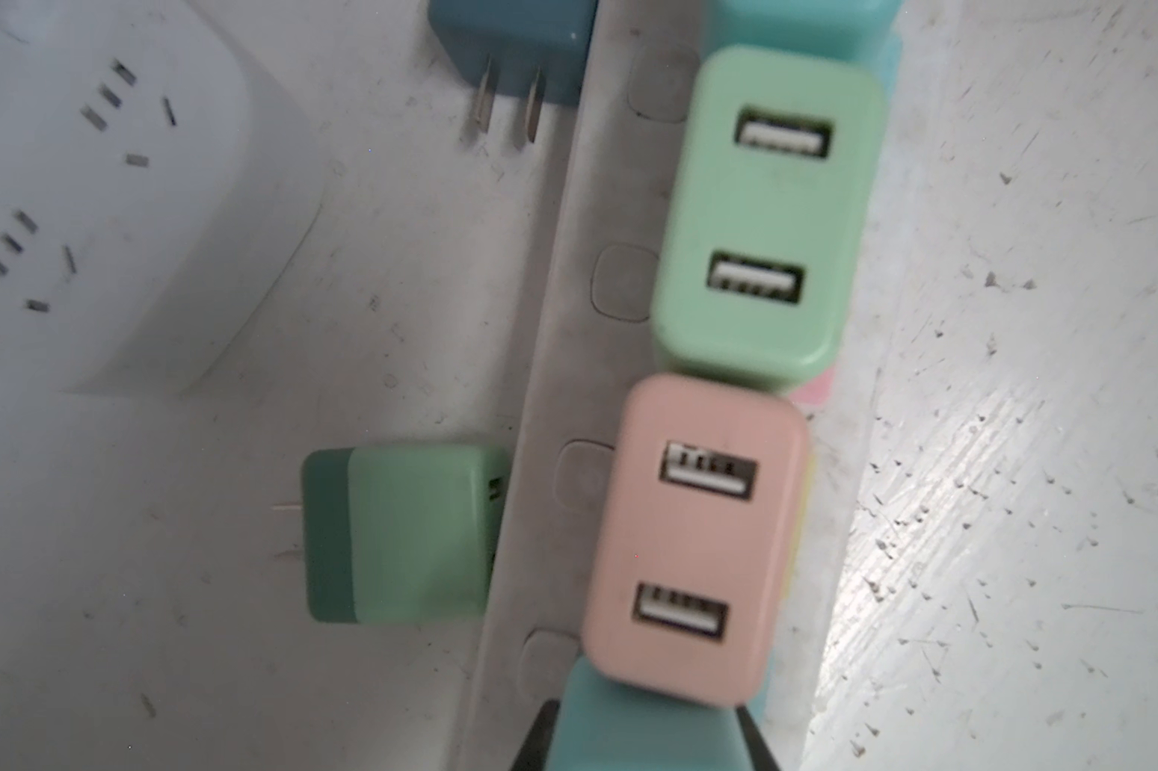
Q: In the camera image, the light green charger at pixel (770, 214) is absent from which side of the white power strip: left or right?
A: left
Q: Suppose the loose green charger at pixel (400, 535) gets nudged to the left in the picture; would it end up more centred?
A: no
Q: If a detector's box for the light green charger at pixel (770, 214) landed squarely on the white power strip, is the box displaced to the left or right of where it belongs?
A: left
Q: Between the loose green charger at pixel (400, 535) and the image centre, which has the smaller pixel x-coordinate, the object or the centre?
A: the object
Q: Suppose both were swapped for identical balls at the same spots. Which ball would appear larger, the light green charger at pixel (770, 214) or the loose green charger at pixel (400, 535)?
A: the light green charger
